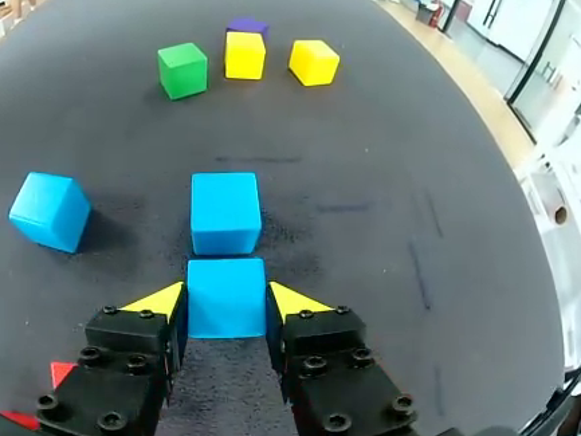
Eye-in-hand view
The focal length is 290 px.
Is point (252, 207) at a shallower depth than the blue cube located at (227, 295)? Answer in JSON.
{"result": false}

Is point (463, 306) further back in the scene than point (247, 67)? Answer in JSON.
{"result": false}

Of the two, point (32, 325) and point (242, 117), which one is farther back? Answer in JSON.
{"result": "point (242, 117)"}

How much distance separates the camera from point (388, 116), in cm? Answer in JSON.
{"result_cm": 23.2}

